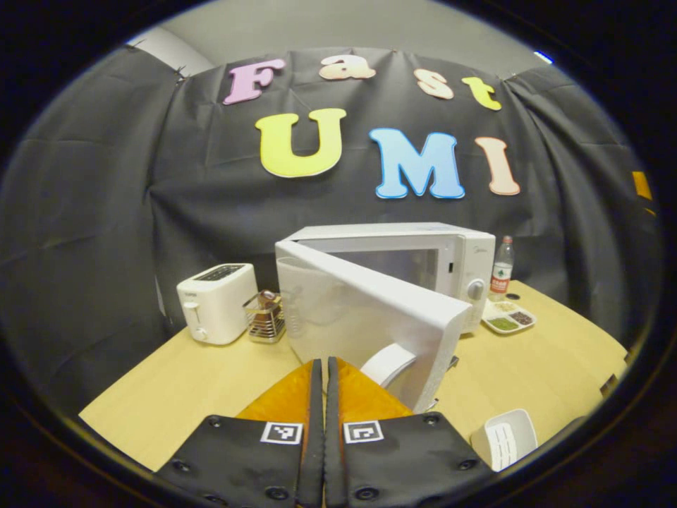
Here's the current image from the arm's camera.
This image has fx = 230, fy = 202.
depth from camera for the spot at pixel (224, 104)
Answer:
69.6 cm.
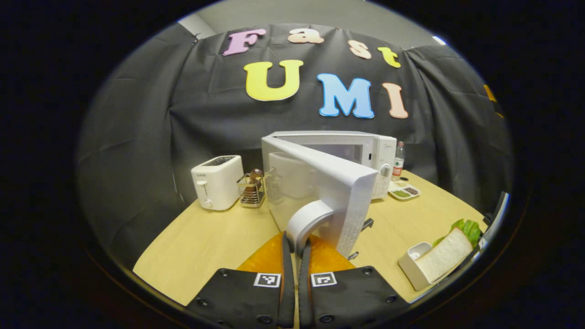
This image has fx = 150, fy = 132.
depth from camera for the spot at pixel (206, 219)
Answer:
41.5 cm.
